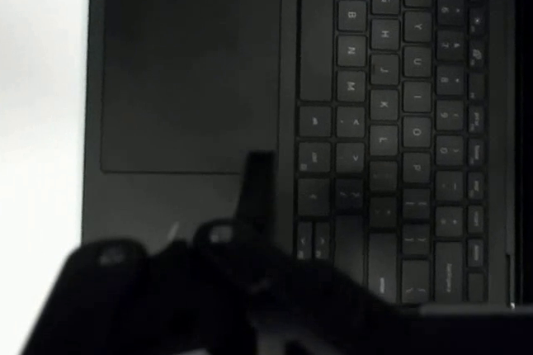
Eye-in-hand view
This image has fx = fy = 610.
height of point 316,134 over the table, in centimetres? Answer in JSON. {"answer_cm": 1.5}
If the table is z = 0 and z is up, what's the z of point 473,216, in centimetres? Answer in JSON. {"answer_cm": 1.7}
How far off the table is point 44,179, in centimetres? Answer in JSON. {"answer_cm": 0.0}
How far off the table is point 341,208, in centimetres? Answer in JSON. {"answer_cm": 1.6}
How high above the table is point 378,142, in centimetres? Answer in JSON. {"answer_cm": 1.6}
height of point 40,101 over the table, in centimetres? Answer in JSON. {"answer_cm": 0.0}
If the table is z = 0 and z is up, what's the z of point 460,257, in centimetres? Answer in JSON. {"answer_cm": 1.7}
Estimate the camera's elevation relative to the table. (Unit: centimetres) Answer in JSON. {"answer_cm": 32.7}
